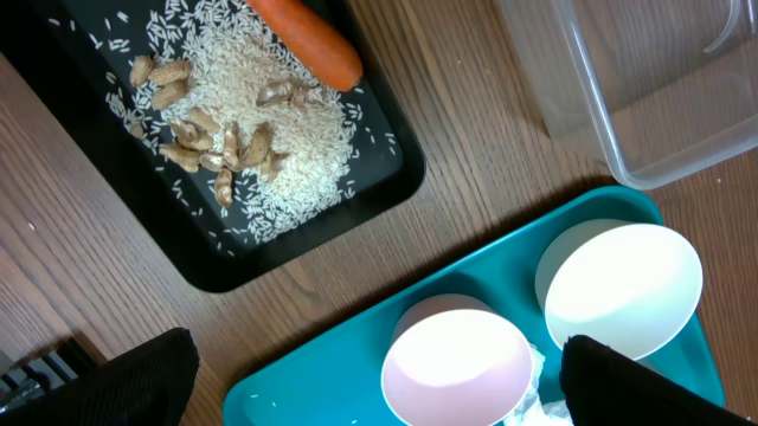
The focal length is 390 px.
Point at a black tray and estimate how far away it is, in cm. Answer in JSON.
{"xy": [51, 53], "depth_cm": 24.3}
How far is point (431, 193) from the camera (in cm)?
30.0
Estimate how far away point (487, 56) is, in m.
0.270
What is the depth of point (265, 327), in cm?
33.1
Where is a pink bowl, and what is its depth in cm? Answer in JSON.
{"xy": [456, 368], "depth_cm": 34.9}
